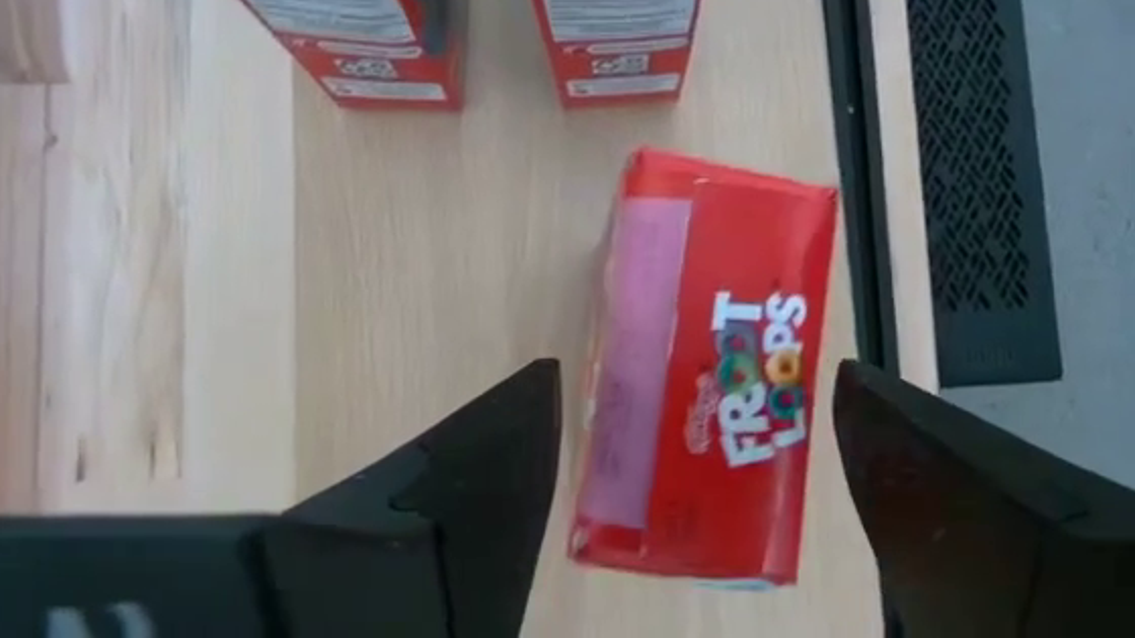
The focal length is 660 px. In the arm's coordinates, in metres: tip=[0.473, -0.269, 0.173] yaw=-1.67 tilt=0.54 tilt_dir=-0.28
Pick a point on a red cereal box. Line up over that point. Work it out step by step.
Red cereal box: at (702, 377)
Going straight down, the gripper lands at: (700, 388)
Offset right in the picture ≈ 0.000 m
Offset up in the picture ≈ 0.002 m
Picture right, in the arm's axes = (cos(yaw), sin(yaw)) = (cos(-1.67), sin(-1.67)) = (-0.099, -0.995)
Picture up, in the arm's axes = (-sin(yaw), cos(yaw)) = (0.995, -0.099)
Move = offset right × picture right + offset up × picture up = 0.000 × (-0.099, -0.995) + 0.002 × (0.995, -0.099) = (0.002, 0.000) m
New position = tip + move = (0.473, -0.269) + (0.002, 0.000) = (0.475, -0.269) m
Distance to move = √(0.002² + 0.000²) = 0.002 m
Already lined up (within 0.02 m)? 0.002 < 0.02, so yes
